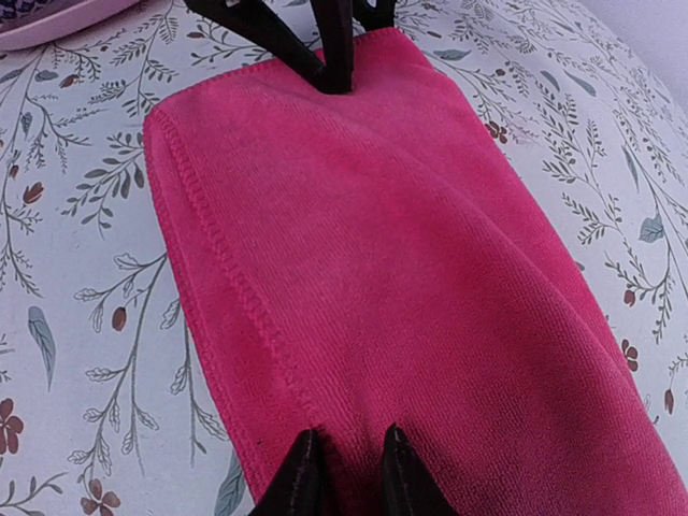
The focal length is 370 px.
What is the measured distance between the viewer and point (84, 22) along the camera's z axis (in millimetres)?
160

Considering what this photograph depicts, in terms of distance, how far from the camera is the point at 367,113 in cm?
14.5

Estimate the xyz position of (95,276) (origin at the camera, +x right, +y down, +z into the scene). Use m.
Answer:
(-0.090, 0.008, 0.110)

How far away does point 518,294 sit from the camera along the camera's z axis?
106 millimetres

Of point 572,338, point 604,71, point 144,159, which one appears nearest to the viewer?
point 572,338

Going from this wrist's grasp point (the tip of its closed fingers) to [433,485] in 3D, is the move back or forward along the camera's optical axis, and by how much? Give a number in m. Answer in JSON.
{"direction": "back", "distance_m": 0.030}

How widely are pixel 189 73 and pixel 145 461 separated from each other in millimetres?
174

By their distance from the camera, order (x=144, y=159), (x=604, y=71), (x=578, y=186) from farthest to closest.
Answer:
(x=604, y=71) → (x=578, y=186) → (x=144, y=159)

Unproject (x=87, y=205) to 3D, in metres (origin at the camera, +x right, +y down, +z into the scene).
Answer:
(-0.104, -0.020, 0.121)

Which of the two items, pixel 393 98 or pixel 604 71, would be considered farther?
pixel 604 71

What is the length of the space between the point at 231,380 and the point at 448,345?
0.066 m

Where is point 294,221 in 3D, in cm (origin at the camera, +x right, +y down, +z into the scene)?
(-1.7, -1.1, 11.8)

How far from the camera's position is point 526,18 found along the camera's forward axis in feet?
0.850

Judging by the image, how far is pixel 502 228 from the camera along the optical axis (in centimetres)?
12.9

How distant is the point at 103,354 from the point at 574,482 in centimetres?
16.2

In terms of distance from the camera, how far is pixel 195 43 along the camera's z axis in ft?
0.569

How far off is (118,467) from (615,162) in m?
0.287

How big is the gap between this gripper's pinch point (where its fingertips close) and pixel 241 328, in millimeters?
46

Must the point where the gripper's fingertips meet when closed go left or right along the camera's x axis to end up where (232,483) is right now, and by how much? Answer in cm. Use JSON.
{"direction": "left", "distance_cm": 3.5}

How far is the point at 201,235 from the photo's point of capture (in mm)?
115

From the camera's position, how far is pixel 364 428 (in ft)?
0.306

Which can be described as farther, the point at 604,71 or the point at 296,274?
the point at 604,71

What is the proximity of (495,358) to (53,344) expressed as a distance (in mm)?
149

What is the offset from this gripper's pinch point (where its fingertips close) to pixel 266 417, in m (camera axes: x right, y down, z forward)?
(-0.024, -0.007, 0.001)

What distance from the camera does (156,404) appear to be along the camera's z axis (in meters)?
0.096

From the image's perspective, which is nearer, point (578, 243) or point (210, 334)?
point (210, 334)

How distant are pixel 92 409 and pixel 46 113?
0.156 m
